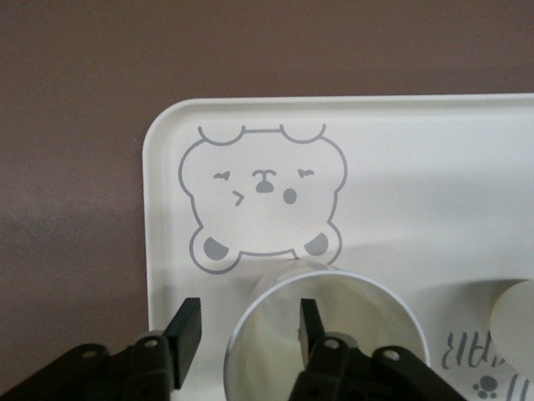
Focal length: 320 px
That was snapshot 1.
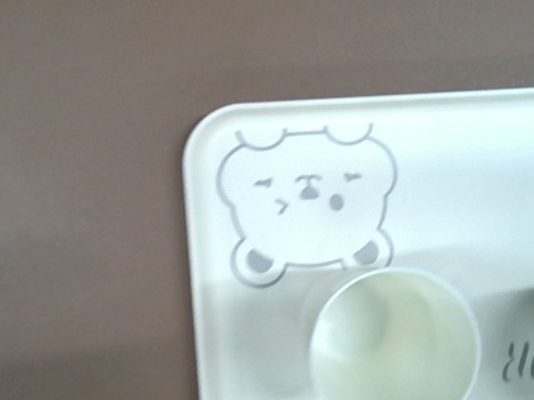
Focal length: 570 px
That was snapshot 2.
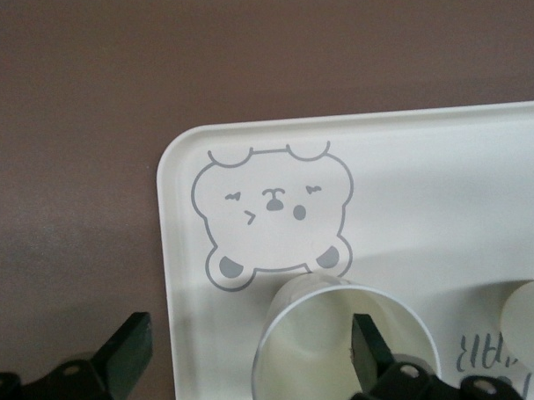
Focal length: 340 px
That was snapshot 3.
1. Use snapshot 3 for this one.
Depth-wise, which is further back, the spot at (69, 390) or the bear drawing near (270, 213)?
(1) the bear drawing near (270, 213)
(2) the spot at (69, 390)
1
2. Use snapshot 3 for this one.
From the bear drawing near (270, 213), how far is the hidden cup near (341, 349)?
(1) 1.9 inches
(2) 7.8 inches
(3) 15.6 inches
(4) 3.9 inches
4
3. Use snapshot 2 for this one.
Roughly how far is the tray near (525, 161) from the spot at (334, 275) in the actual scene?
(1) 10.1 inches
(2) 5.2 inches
2
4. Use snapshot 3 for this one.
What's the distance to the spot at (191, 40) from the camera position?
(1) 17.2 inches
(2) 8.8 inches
2
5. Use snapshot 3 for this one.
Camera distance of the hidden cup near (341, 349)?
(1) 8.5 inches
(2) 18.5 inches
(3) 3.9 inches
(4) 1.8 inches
1
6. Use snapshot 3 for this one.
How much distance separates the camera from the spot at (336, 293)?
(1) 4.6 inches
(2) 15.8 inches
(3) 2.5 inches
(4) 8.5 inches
4
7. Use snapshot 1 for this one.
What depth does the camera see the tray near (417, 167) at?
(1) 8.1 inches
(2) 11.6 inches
1
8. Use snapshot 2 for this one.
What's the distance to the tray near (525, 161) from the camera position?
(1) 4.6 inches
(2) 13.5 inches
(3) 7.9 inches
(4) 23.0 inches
2
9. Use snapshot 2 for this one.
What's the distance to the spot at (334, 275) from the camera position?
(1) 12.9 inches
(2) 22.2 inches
1
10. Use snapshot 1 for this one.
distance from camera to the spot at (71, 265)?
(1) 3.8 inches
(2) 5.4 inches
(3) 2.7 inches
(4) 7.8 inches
4
